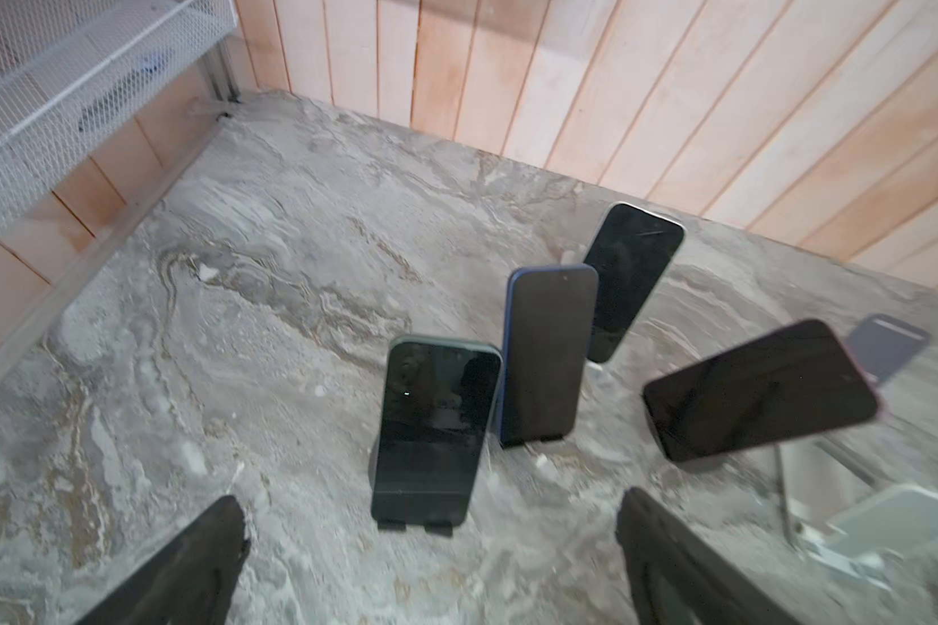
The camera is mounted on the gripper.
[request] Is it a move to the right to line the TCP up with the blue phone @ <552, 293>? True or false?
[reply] True.
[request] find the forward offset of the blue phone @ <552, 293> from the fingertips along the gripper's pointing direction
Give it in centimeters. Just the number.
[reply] 19.3
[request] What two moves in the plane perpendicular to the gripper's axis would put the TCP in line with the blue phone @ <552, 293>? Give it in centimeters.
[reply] right: 9.5 and down: 3.8
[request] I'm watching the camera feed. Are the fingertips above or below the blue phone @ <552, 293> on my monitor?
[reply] Below.
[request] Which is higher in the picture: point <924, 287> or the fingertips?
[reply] Point <924, 287>.
